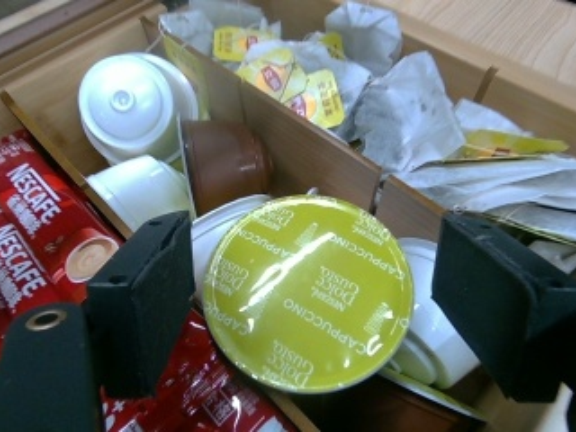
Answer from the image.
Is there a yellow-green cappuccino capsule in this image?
yes
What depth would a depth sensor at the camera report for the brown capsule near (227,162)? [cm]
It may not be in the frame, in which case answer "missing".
14.8 centimeters
